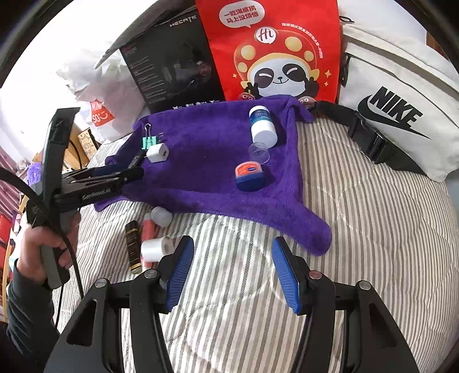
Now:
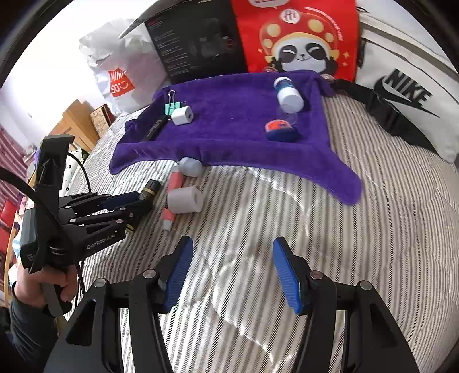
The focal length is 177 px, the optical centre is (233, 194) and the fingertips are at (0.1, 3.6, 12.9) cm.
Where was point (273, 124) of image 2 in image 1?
[243, 168]
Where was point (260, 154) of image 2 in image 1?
[228, 206]
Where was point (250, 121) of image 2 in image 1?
[222, 160]
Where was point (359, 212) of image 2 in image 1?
[326, 264]
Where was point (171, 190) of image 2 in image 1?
[143, 241]
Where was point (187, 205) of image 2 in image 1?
[158, 256]
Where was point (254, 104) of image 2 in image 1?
[228, 138]
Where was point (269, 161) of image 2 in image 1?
[237, 212]
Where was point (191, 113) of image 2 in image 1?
[166, 150]
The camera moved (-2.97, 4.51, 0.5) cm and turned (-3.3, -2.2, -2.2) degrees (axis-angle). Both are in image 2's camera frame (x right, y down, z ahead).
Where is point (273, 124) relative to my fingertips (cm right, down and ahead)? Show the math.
In image 1: (243, 168)
Lens distortion: too large to triangulate
Depth by eye ≈ 20.9 cm
Right of the camera ≈ 5.2 cm
Down from the camera ≈ -9.0 cm
Offset = (right, down, depth) - fingertips = (5.2, -9.0, 20.9) - (0.1, 3.6, 12.9) = (5.1, -12.6, 8.0) cm
Between the fingers? no
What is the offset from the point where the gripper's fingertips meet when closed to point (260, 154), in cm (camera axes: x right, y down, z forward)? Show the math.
In image 1: (228, 206)
Lens distortion: small
With the camera's turn undone = (228, 206) rotated by (3.3, 2.2, 2.2) degrees = (235, 196)
Parallax in y = 196 - 154 = 42 px
Pixels from centre = 196 - 194 = 2 px
Depth = (focal length × move down - pixels from centre × move ahead) / parallax = (177 × 4.51 - 2 × 0.5) / 42 = (798.27 - 1) / 42 = 797.27 / 42 = 19.0 cm
Right of the camera ≈ 3.1 cm
Down from the camera ≈ -4.4 cm
Offset = (right, down, depth) - fingertips = (3.1, -4.4, 19.0) - (0.1, 3.6, 12.9) = (3.0, -8.0, 6.1) cm
Between the fingers? no
